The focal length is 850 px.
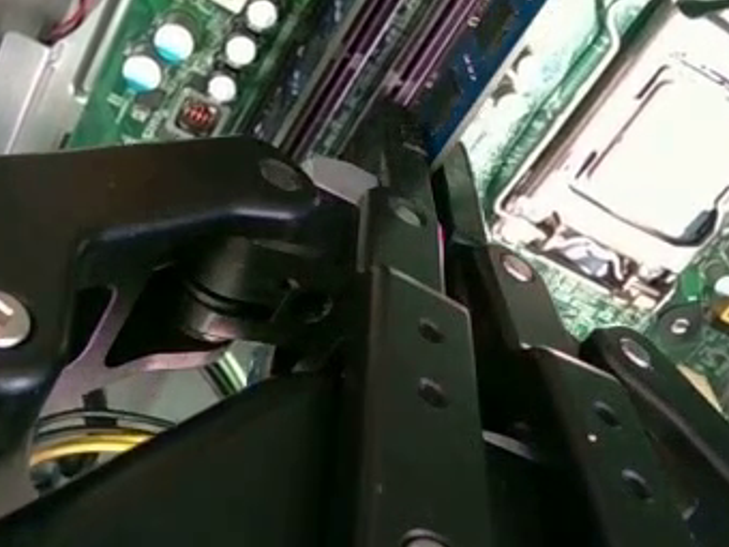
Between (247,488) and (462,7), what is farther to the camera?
(462,7)

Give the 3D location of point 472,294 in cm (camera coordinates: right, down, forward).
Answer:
(1.6, 0.3, 13.1)

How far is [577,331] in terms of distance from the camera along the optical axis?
222mm

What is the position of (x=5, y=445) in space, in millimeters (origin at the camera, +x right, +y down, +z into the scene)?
(-31, 15, 73)

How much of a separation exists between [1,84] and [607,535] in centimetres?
15.9

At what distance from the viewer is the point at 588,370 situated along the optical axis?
0.11m

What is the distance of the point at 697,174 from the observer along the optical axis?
0.19 metres

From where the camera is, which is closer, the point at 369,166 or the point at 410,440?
the point at 410,440

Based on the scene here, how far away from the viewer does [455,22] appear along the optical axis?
6.55 inches

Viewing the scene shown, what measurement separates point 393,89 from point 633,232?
6.8 cm

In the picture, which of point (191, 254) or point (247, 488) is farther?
point (191, 254)

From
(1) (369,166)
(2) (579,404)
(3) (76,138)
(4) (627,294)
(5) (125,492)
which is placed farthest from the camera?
(4) (627,294)

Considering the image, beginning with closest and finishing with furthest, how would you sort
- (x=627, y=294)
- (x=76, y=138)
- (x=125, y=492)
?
(x=125, y=492), (x=76, y=138), (x=627, y=294)

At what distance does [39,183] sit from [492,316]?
0.209ft

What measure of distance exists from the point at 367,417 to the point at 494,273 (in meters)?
0.06

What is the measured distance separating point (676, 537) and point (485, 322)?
4.4 cm

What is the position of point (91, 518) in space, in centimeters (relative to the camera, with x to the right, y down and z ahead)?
(-2.2, 1.9, 6.8)

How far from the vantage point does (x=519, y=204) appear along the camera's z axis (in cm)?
19.6

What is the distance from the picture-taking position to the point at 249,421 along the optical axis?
84 mm

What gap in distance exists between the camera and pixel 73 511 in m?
0.07

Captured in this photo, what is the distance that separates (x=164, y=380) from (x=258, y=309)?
135 millimetres

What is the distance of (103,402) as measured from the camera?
0.794 ft

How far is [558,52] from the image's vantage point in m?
0.18
